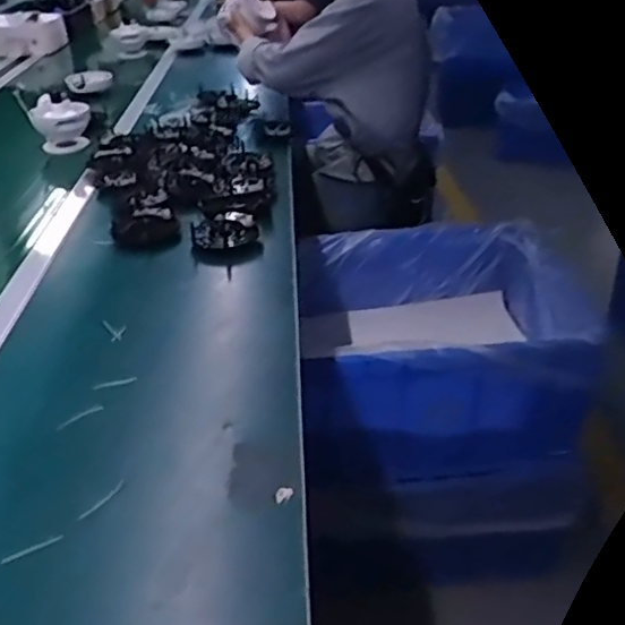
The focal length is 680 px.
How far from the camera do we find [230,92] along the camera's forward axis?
5.784ft

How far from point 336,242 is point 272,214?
0.339 metres

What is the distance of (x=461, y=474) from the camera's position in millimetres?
1216

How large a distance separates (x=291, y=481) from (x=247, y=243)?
47.5cm

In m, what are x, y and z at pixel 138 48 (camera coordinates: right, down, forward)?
(-0.598, -0.909, 2.334)

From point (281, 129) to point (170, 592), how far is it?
3.563 ft

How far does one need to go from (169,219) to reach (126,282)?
15.2 cm

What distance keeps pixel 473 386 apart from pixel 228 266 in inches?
18.03

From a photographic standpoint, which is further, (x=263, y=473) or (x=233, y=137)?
(x=233, y=137)

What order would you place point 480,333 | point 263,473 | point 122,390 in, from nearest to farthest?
1. point 263,473
2. point 122,390
3. point 480,333

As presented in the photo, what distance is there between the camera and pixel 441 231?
54.53 inches

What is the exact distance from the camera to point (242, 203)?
1.069 metres

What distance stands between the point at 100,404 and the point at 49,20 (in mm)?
1969

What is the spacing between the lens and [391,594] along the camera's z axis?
4.100 ft

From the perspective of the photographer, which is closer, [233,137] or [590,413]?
[590,413]

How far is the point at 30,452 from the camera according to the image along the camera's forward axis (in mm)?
642

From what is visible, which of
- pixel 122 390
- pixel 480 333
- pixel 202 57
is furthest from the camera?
pixel 202 57

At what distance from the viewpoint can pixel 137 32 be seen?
7.448 ft

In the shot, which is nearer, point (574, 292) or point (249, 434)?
point (249, 434)

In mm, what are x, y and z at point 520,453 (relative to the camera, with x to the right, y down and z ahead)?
(370, 251, 1214)

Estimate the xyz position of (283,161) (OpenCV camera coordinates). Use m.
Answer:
(-0.055, -0.289, 1.300)

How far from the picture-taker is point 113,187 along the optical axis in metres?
1.164

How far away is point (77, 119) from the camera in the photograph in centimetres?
136.0
